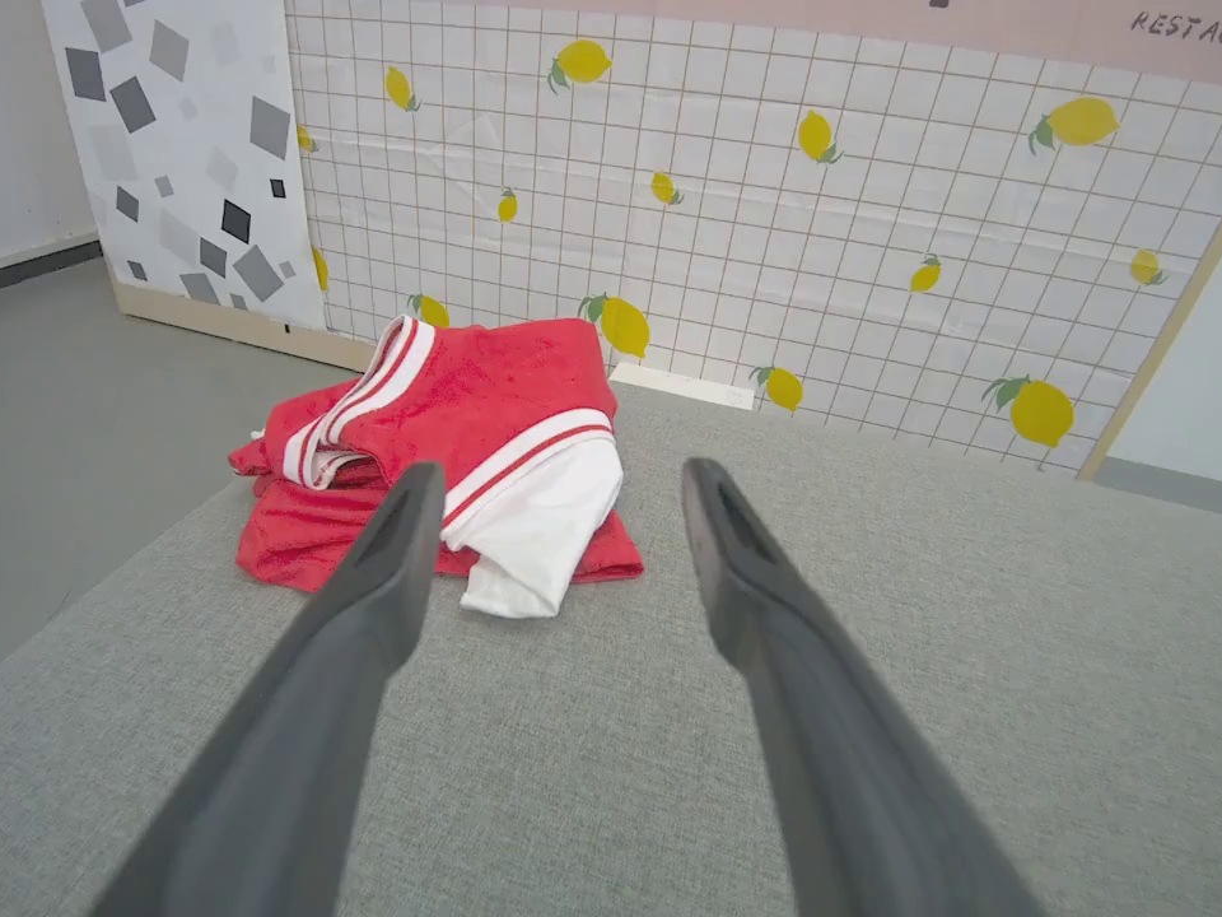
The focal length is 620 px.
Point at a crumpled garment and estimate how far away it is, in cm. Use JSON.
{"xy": [502, 398], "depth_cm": 32.7}
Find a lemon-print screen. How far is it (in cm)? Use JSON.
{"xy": [807, 255], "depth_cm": 84.5}
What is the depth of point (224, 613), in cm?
27.8
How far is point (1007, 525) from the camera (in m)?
0.35
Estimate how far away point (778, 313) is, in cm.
89.9
